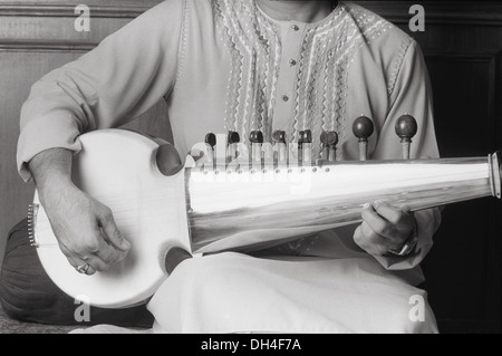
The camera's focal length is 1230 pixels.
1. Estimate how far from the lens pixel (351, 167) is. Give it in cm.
167.7 cm
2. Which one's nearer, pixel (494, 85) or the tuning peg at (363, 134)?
The tuning peg at (363, 134)
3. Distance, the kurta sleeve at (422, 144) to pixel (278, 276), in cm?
40.0 cm
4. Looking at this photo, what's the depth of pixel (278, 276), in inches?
66.2 in
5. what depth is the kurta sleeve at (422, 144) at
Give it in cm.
194.6 cm
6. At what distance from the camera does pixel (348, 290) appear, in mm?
1691 mm
